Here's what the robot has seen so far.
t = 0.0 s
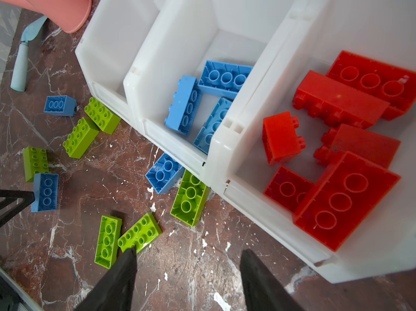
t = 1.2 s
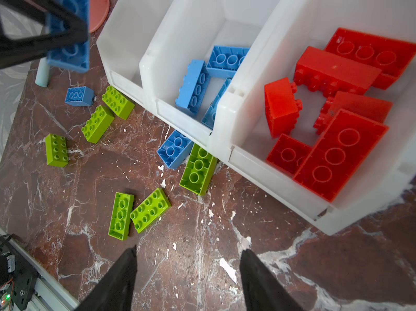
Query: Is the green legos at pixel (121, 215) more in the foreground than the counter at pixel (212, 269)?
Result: Nope.
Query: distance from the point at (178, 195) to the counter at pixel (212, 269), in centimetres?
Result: 9.5 cm.
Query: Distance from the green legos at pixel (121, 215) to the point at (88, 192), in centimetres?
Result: 10.4 cm.
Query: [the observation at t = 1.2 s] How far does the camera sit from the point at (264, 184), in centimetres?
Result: 18.2 cm.
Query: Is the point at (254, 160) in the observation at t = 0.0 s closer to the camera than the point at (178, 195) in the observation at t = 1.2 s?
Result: Yep.
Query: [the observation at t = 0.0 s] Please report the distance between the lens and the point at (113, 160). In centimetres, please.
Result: 27.1 cm.
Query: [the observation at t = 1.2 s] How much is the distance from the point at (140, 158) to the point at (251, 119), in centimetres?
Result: 18.5 cm.
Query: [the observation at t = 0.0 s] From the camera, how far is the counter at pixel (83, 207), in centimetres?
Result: 27.6 cm.
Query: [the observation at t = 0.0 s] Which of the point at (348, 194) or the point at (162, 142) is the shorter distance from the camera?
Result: The point at (348, 194).
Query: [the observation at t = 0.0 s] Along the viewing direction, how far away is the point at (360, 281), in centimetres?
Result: 17.2 cm.
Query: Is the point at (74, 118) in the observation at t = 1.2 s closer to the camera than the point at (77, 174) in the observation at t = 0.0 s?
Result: Nope.
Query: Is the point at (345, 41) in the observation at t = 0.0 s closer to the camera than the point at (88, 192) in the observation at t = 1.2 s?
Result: Yep.
